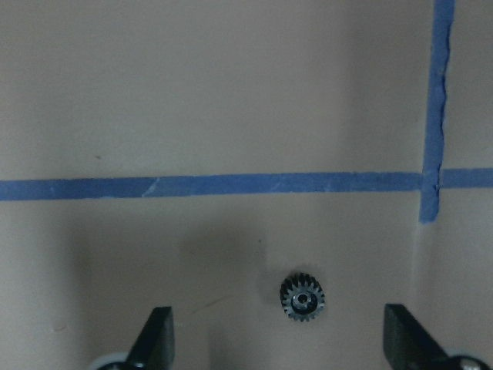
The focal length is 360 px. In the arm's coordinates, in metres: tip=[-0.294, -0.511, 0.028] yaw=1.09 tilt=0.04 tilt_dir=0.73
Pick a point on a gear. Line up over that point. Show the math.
Gear: at (302, 293)
Spot straight below the gripper: (270, 291)
Error right in the image ≈ 0.015 m
Error up in the image ≈ 0.001 m
Image right, in the arm's axes = (cos(yaw), sin(yaw)) = (cos(1.09), sin(1.09)) = (0.462, 0.887)
Image up, in the arm's axes = (-sin(yaw), cos(yaw)) = (-0.887, 0.462)
Move = error right × image right + error up × image up = 0.015 × (0.462, 0.887) + 0.001 × (-0.887, 0.462) = (0.006, 0.014) m
New position = tip + move = (-0.294, -0.511) + (0.006, 0.014) = (-0.288, -0.497) m
Length of the move = √(0.006² + 0.014²) = 0.015 m
Lined up already (within 0.02 m)? 0.015 < 0.02, so yes
